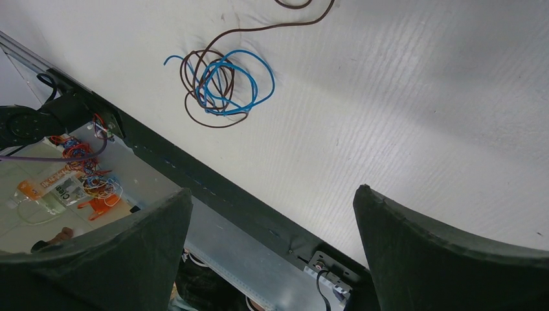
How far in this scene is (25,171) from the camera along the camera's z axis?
82.5 centimetres

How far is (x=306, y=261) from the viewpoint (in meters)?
0.433

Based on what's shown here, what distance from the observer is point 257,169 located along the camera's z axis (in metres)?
0.344

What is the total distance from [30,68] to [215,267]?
0.671 meters

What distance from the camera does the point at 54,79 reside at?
0.535m

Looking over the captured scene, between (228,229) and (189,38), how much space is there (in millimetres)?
377

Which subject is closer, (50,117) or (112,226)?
(112,226)

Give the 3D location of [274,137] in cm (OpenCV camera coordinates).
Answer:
(0.0, -2.1, 28.7)

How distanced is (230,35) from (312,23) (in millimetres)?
81

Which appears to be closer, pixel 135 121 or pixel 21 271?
pixel 21 271

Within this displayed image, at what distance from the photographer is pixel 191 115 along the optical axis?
1.155 ft

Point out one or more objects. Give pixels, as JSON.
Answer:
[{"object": "brown cable", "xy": [285, 24]}]

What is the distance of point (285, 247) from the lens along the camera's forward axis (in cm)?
44.6

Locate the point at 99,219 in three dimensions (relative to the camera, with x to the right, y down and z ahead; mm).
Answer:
(-1676, 585, 2646)

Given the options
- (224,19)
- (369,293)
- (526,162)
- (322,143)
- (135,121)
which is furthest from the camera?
(135,121)

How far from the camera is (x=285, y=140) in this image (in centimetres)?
28.1

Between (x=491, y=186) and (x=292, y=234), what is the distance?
26.1 centimetres

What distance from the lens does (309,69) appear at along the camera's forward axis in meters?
0.212
